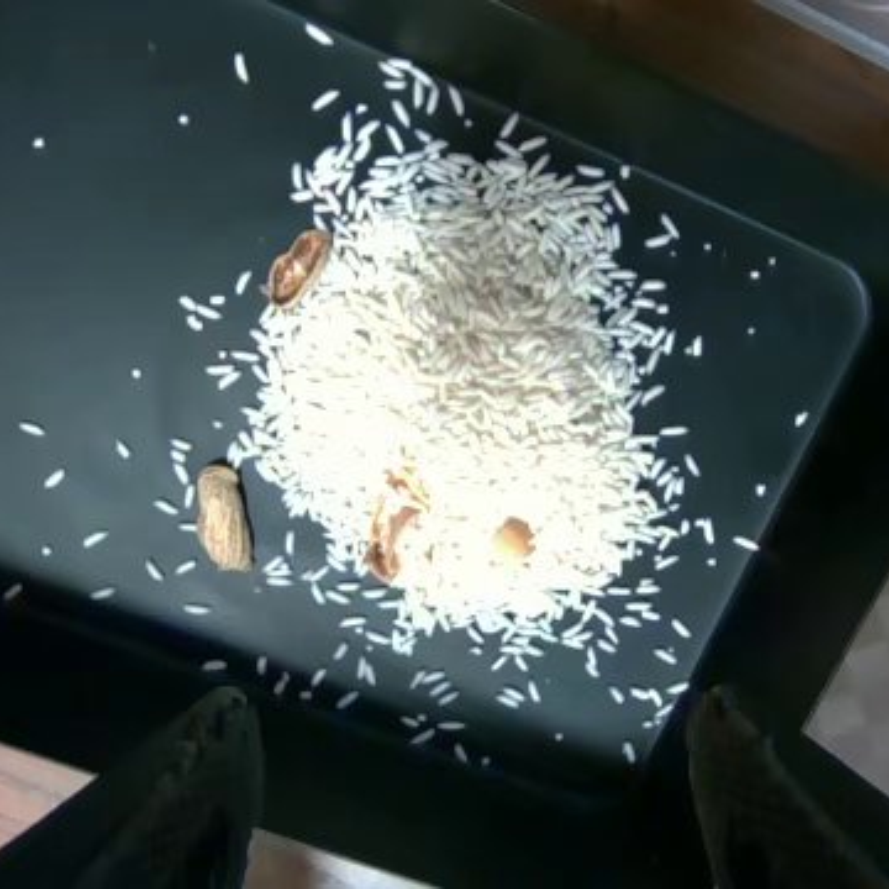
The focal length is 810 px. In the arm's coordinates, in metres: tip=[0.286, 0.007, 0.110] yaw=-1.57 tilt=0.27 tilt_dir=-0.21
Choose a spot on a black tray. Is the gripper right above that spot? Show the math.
Black tray: at (877, 307)
Spot straight below the gripper: (441, 495)
Error right in the image ≈ 0.110 m
Error up in the image ≈ 0.049 m
Image right, in the arm's axes = (cos(yaw), sin(yaw)) = (cos(-1.57), sin(-1.57)) = (0.001, -1.000)
Image up, in the arm's axes = (-sin(yaw), cos(yaw)) = (1.000, 0.001)
Move = error right × image right + error up × image up = 0.110 × (0.001, -1.000) + 0.049 × (1.000, 0.001) = (0.049, -0.110) m
Goal = tip + move = (0.286, 0.007) + (0.049, -0.110) = (0.335, -0.103) m
Distance to move = √(0.049² + (-0.110)²) = 0.120 m
Lined up (within 0.02 m)? 0.120 ≥ 0.02, so no
